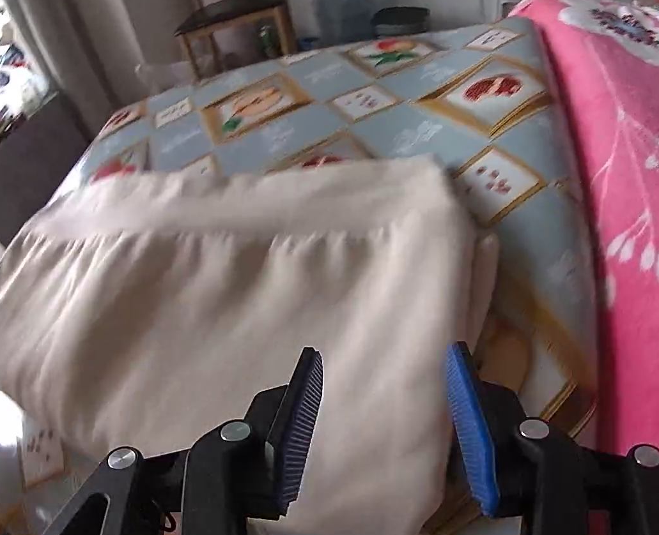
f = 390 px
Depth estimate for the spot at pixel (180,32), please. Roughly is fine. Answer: It's roughly 45 inches from the lens.
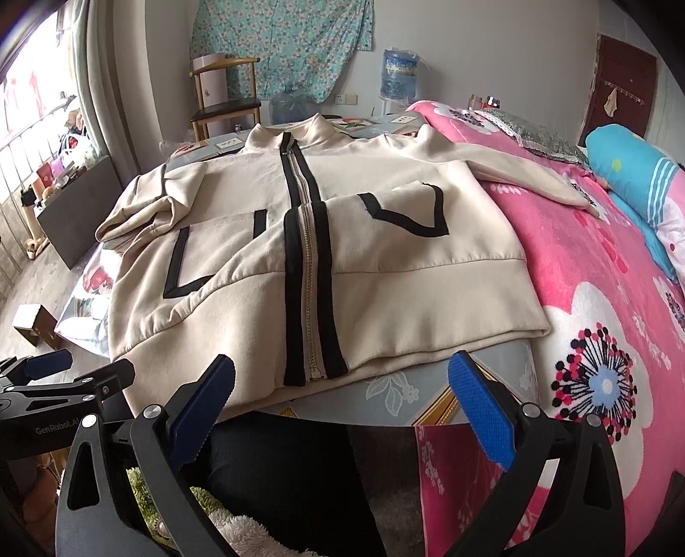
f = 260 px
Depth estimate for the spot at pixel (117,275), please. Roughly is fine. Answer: It's roughly 9 inches from the lens.
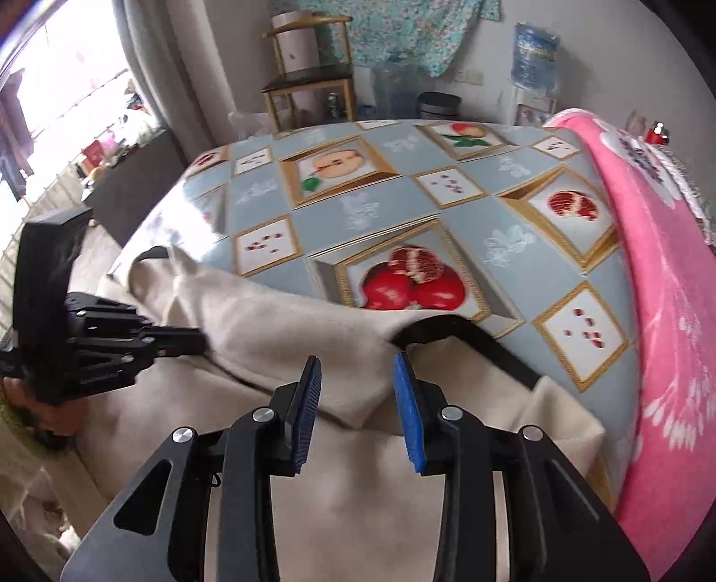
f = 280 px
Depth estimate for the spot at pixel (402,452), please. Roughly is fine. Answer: It's roughly 5 inches from the lens.
